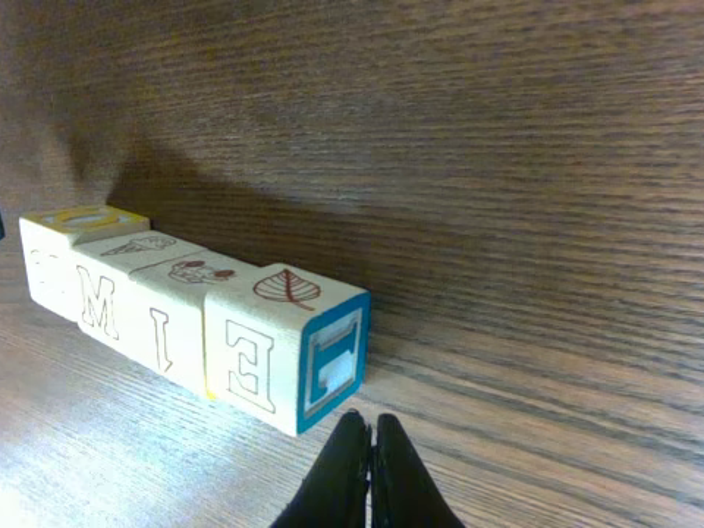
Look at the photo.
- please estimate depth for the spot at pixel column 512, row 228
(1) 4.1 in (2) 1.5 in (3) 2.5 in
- 1
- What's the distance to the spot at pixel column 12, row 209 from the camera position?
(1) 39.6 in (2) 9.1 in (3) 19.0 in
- 2
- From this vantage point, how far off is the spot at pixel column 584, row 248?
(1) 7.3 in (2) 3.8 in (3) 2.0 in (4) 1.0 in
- 2
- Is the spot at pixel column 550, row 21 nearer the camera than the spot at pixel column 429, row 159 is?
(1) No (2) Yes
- 2
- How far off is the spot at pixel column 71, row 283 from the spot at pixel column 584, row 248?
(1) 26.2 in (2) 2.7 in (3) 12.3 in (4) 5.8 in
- 4
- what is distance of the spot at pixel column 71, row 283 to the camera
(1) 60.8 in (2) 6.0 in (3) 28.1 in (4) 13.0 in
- 2
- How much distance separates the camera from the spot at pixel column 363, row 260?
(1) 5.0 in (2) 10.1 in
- 1
